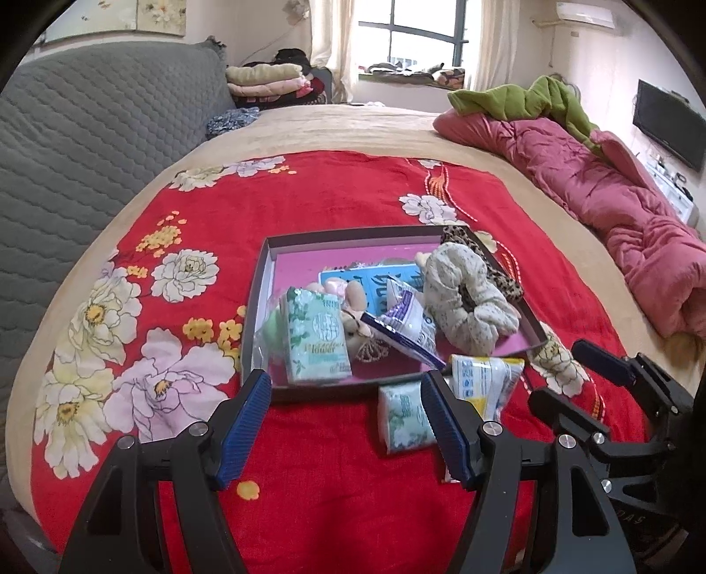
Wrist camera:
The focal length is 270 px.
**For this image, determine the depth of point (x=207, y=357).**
10.1 in.

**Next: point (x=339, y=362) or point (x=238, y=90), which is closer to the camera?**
Point (x=339, y=362).

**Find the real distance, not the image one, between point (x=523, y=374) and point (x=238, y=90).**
77.6 in.

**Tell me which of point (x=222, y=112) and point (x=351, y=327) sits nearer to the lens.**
Point (x=351, y=327).

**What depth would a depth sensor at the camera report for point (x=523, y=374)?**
9.5 in.

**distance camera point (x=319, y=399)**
8.8 in.

